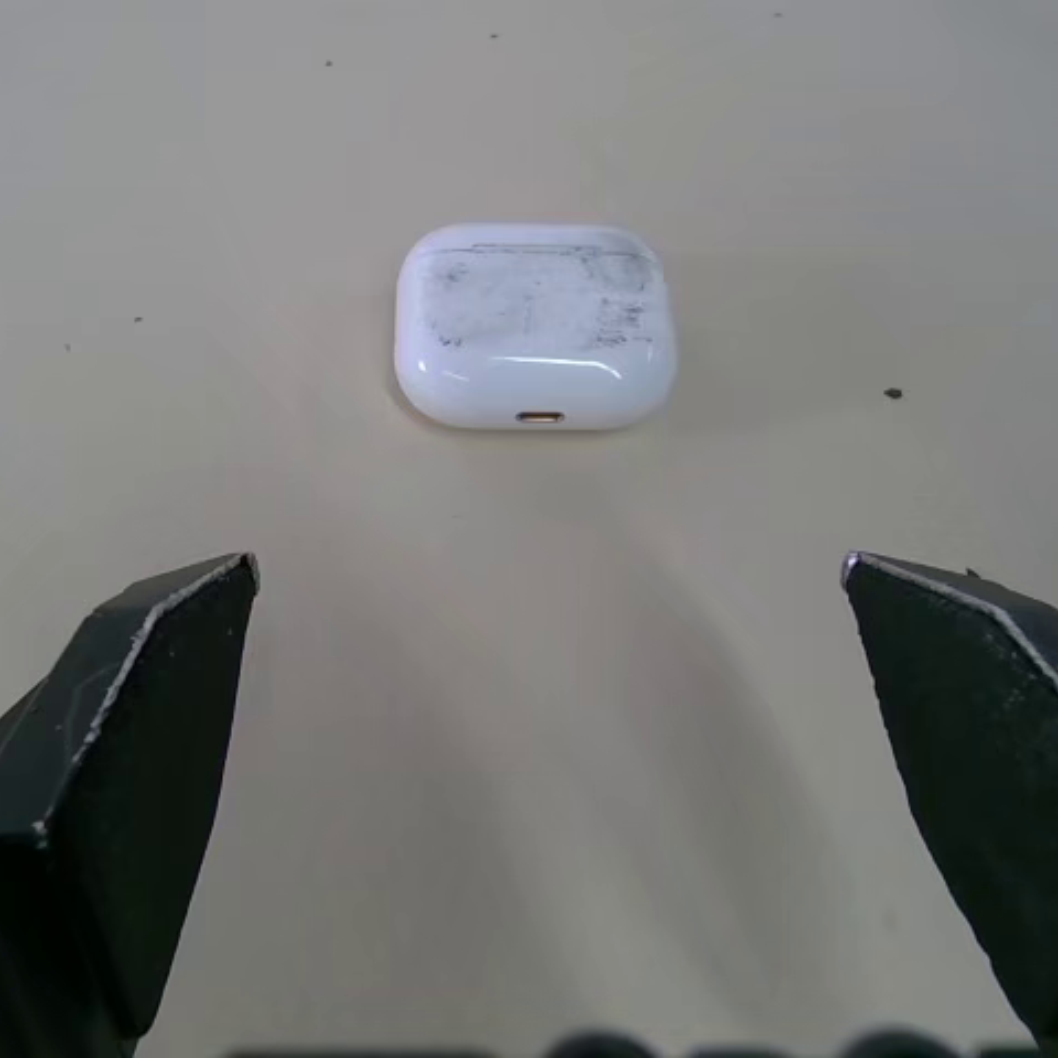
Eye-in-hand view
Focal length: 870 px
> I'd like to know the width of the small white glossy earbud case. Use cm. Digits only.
4.7
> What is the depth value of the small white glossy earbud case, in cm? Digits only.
14.7
